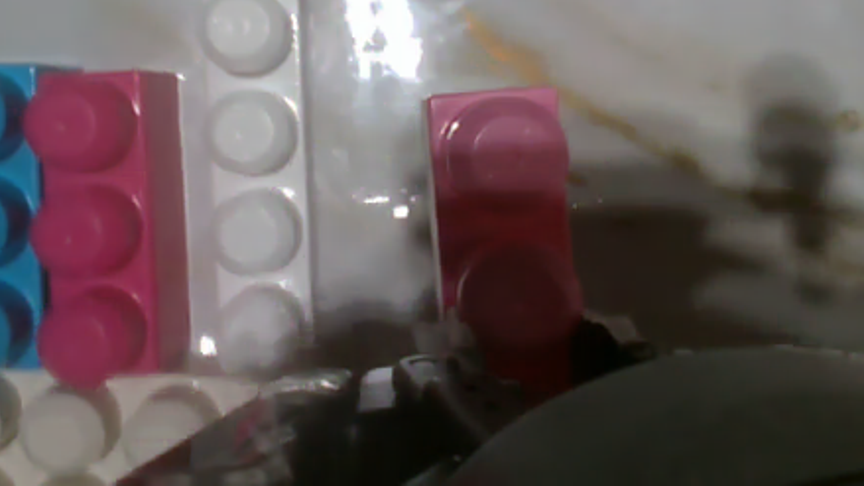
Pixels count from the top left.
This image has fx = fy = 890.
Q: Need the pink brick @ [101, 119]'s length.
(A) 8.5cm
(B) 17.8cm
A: A
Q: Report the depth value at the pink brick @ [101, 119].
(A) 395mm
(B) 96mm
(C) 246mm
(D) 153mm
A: C
